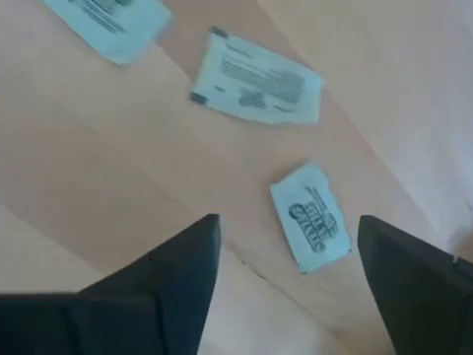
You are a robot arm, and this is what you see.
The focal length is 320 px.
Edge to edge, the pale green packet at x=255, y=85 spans 0.032 m.
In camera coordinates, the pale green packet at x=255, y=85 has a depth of 0.145 m.
